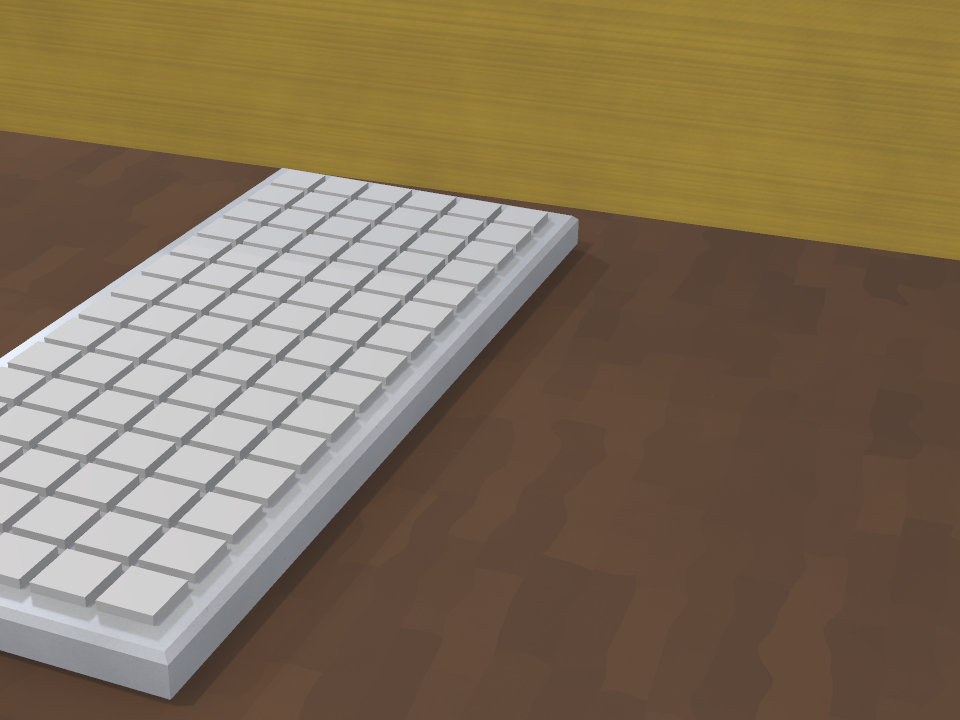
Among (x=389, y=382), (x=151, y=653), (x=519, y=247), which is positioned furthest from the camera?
(x=519, y=247)

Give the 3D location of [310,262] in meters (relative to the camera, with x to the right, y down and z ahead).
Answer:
(-0.060, -0.035, 0.570)

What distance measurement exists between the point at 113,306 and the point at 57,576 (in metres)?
0.156

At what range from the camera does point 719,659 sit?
400 millimetres

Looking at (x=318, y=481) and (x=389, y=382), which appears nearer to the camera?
(x=318, y=481)

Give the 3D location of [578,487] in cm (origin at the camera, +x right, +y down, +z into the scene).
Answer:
(2.9, 3.7, 47.1)

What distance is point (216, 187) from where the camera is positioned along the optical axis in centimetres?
67.9

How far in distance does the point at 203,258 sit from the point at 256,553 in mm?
186

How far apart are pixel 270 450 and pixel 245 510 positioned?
0.103 feet

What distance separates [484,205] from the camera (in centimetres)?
62.2

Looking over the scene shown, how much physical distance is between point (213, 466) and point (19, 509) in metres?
0.053

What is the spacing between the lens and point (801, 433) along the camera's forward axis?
1.647 ft

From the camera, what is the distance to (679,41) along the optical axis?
2.862 feet

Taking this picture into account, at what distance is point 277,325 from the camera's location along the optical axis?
52.4 centimetres

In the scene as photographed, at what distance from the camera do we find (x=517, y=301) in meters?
0.571

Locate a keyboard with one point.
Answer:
[235, 408]

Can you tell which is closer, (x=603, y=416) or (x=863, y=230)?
(x=603, y=416)

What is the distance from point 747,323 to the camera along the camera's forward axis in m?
0.572
